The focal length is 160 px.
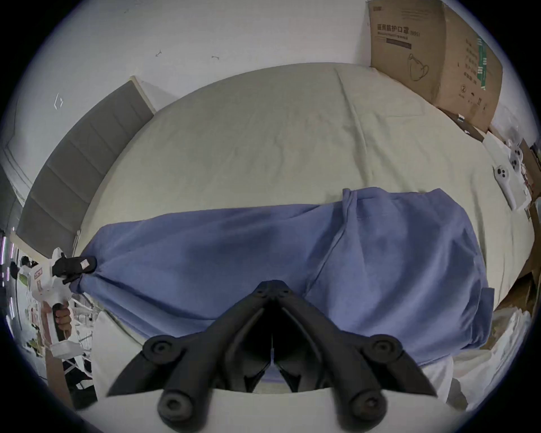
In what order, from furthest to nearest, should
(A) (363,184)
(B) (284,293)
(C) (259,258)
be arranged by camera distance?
(A) (363,184), (C) (259,258), (B) (284,293)

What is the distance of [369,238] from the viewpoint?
0.14 meters

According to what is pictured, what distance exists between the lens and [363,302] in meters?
0.11

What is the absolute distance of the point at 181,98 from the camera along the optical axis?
745mm

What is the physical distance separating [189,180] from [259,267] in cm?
19.7

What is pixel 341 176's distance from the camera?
184 millimetres

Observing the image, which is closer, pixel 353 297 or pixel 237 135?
pixel 353 297

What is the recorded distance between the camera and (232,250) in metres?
0.16

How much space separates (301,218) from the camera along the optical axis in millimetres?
158

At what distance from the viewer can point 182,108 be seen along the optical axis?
1.800 ft

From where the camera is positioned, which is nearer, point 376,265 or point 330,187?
point 376,265

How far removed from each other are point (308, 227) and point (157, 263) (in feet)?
0.66

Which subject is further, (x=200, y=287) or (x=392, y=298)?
(x=200, y=287)

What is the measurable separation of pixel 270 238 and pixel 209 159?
0.20 m

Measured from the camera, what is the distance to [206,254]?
16.8 cm

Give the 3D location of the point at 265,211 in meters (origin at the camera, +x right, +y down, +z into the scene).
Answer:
(-0.006, -0.006, 0.175)

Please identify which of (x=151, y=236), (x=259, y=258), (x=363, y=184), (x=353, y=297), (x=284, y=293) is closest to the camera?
(x=284, y=293)

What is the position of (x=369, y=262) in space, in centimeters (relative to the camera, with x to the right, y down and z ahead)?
(9.2, 4.2, 12.7)

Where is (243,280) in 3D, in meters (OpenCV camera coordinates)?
(-0.026, 0.061, 0.146)

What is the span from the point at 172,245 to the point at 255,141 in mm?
210

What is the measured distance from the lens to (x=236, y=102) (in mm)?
385

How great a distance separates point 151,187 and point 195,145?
0.433 feet

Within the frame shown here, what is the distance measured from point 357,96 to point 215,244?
0.46 meters
